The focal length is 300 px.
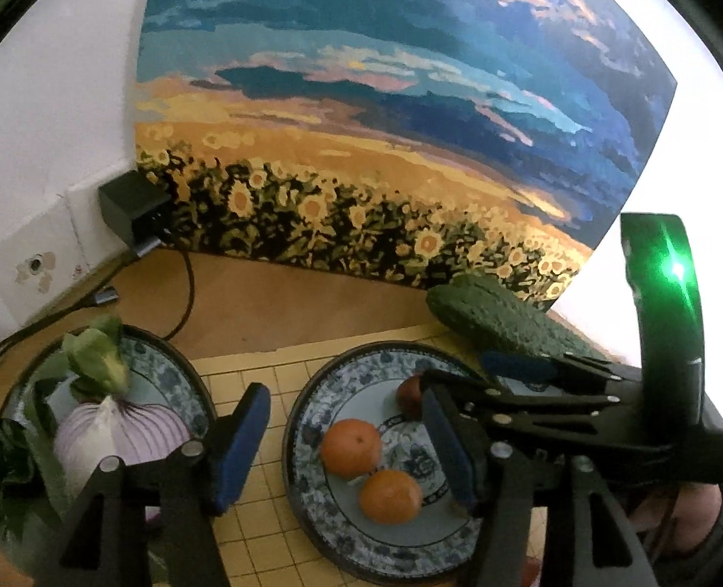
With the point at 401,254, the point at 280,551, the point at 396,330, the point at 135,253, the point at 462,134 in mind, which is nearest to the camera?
the point at 280,551

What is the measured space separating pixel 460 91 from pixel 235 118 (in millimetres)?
166

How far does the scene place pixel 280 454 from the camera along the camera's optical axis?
0.16m

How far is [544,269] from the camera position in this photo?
30.3cm

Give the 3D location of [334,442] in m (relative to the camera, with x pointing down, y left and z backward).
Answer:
(0.079, 0.014, -0.147)

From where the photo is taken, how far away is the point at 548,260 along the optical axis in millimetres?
293

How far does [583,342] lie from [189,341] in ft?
1.24

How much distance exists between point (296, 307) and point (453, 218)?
0.16 m

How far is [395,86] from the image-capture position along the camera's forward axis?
17.5 centimetres

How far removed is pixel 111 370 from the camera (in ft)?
0.42

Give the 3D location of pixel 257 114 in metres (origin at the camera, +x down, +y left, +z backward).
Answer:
(-0.132, 0.073, -0.181)

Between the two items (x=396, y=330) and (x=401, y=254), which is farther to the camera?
(x=401, y=254)

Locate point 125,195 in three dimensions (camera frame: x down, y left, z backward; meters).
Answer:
(-0.078, 0.177, -0.168)

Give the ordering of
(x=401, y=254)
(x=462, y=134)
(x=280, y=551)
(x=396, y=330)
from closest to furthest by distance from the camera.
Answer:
(x=280, y=551) → (x=462, y=134) → (x=396, y=330) → (x=401, y=254)

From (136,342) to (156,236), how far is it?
3.24 inches

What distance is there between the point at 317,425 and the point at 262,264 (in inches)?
6.49

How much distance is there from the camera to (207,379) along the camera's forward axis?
17.8cm

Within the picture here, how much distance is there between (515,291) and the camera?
0.32m

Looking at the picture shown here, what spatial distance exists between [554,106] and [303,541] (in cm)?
36.0

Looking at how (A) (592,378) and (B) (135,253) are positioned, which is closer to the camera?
(A) (592,378)

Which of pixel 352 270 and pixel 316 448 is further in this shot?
pixel 352 270

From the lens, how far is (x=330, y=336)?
240 millimetres

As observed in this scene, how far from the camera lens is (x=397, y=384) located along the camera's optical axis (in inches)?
8.40
